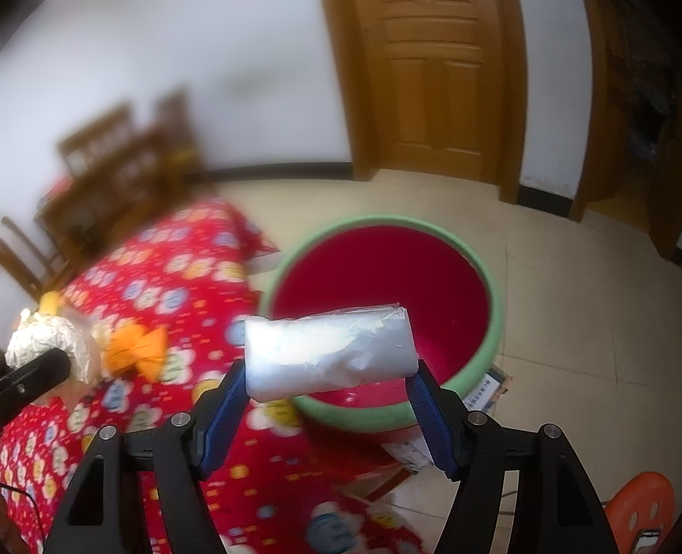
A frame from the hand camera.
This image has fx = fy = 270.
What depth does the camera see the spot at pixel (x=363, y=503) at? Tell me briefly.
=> Around 18 cm.
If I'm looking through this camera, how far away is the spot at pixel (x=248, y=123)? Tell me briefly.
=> Maybe 165 cm.
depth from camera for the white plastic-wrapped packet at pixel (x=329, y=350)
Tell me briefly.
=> Looks like 10 cm.
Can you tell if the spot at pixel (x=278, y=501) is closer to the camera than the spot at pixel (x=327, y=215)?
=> Yes
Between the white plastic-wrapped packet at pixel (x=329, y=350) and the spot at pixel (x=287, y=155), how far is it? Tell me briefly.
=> My estimate is 189 cm.
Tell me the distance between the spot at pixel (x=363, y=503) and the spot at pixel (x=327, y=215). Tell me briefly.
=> About 135 cm.
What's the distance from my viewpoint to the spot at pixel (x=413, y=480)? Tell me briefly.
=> The camera is 52 cm from the spot at pixel (x=413, y=480).
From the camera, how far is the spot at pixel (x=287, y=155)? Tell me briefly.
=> 174 cm from the camera.
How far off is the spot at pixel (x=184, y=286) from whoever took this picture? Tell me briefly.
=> Maybe 26 cm.
